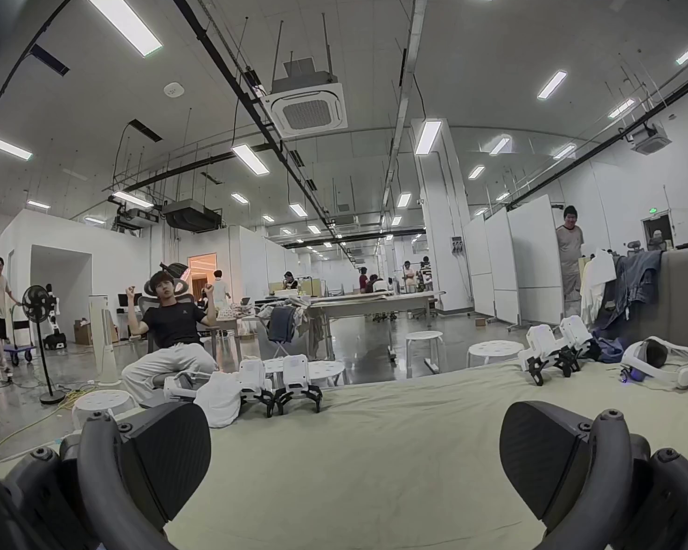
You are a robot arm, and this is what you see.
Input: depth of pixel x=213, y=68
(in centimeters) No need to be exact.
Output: Approximately 354cm.
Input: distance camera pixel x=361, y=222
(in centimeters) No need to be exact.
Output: Roughly 780cm.
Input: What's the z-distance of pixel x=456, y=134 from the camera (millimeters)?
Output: About 6218mm.
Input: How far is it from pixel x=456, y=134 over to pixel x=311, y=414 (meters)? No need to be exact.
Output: 7.70m
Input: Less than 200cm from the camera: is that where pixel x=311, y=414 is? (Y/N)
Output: Y.
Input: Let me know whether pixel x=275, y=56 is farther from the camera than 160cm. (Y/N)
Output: Y.
